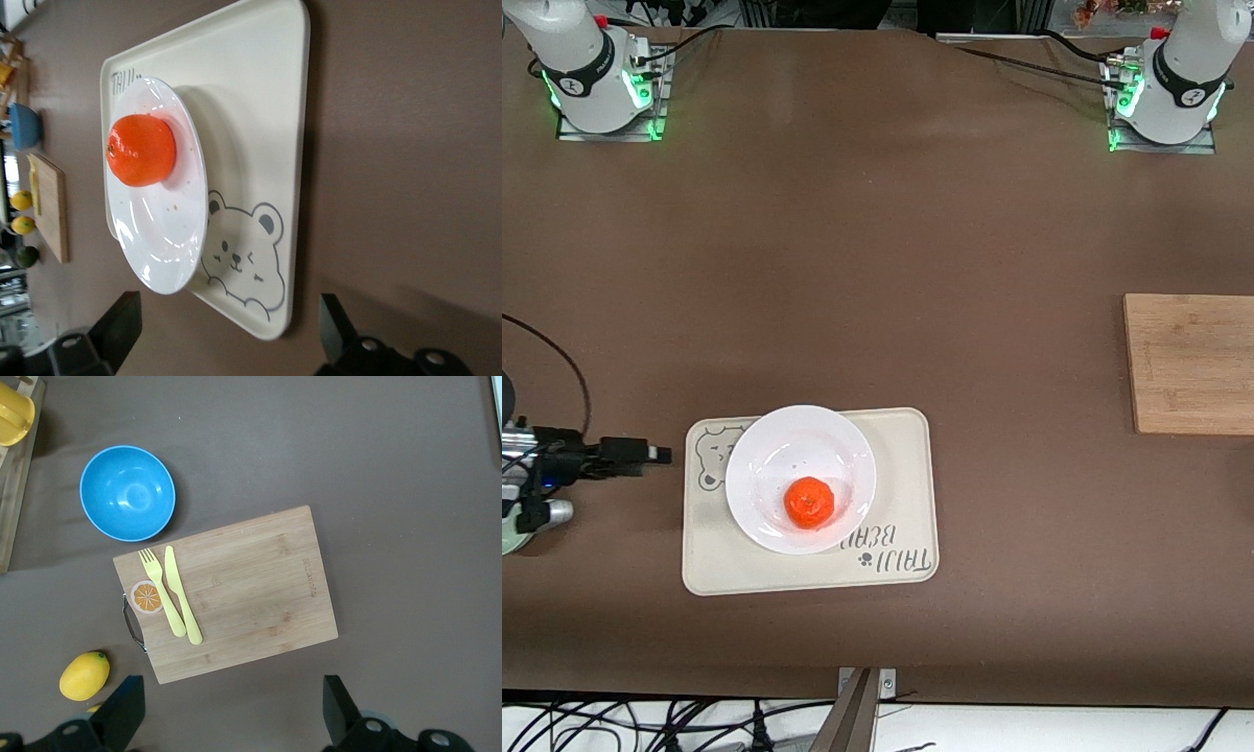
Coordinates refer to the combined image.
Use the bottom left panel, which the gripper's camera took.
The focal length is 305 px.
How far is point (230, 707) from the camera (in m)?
0.561
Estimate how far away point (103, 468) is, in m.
0.438
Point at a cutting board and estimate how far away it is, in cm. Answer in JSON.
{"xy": [236, 596], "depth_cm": 50.8}
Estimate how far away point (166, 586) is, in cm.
49.6
